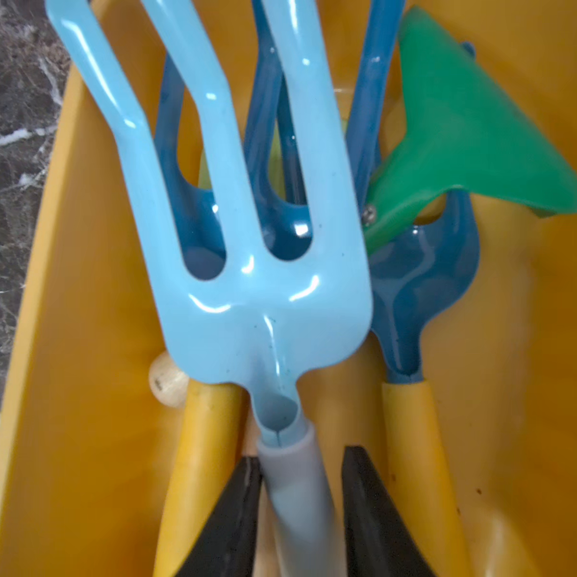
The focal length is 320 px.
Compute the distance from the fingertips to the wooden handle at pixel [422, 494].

1.5 inches.

